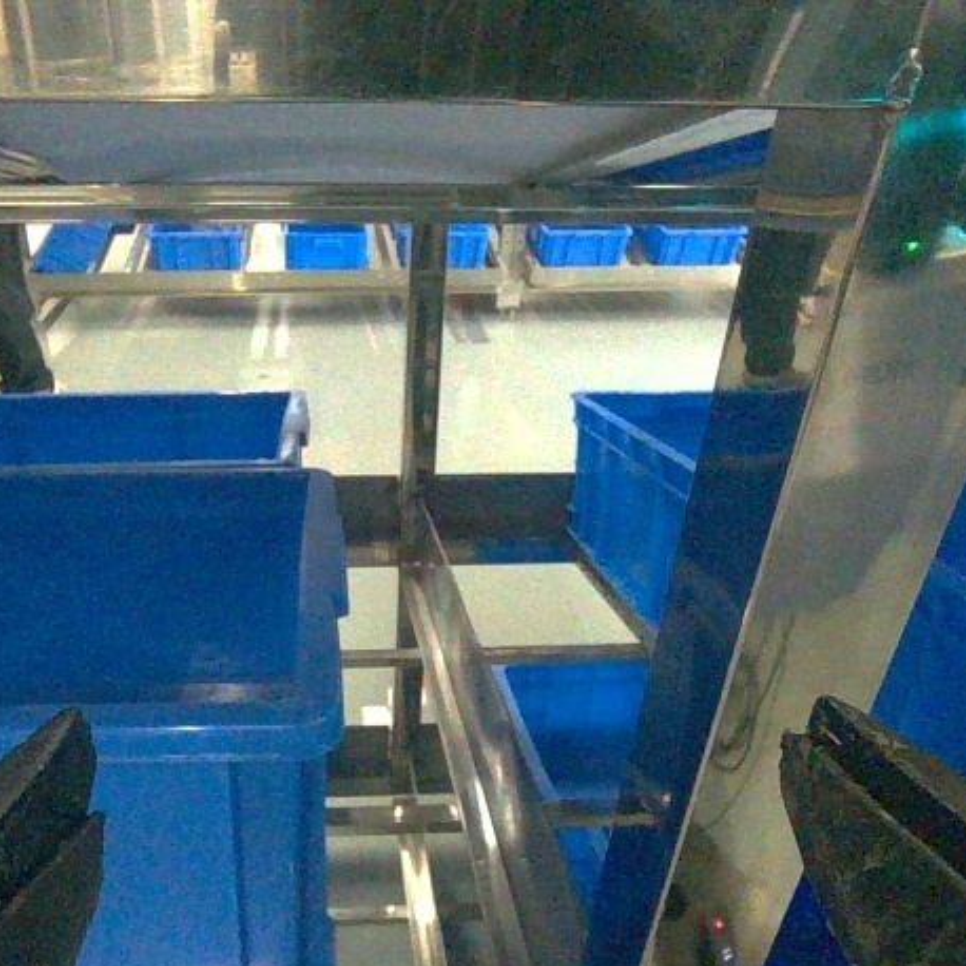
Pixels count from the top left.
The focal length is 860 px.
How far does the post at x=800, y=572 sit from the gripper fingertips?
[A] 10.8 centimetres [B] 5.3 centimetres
A
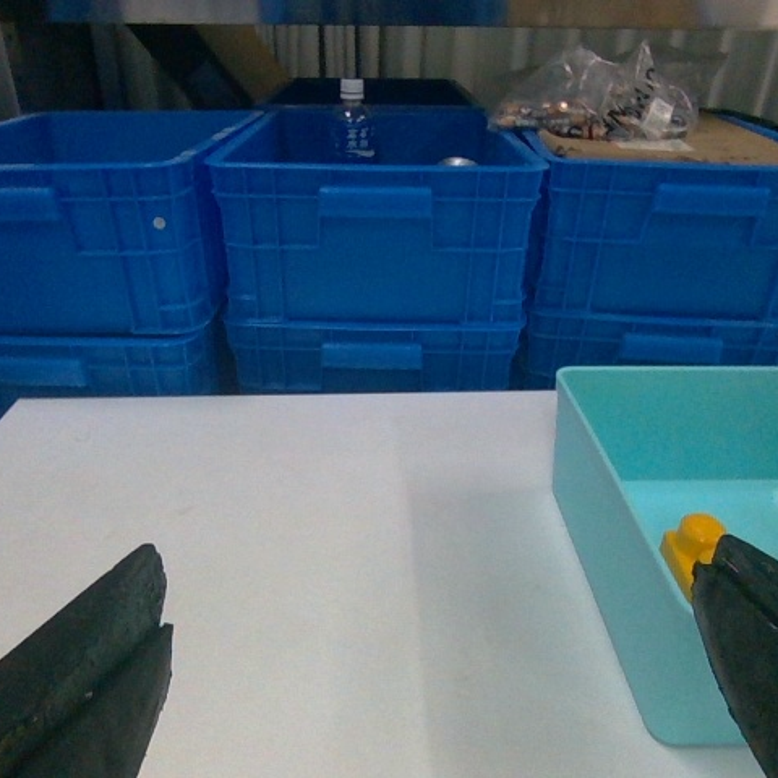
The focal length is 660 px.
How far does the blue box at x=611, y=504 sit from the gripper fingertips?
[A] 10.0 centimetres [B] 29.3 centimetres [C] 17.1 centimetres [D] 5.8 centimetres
B
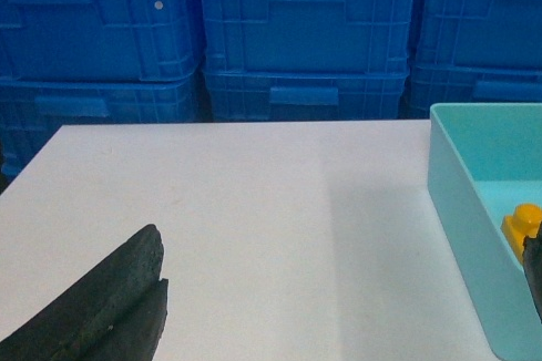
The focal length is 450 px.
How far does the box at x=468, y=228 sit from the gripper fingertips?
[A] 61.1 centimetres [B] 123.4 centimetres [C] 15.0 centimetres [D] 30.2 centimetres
D
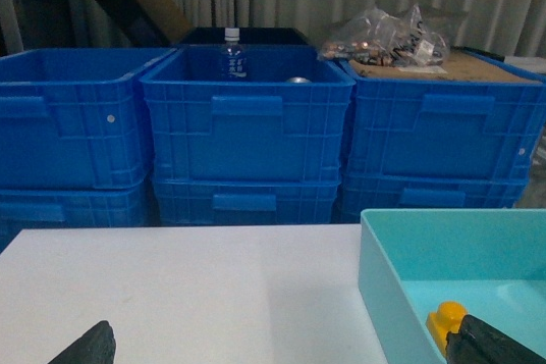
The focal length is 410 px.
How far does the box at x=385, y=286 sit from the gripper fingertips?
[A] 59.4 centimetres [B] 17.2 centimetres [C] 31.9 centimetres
C
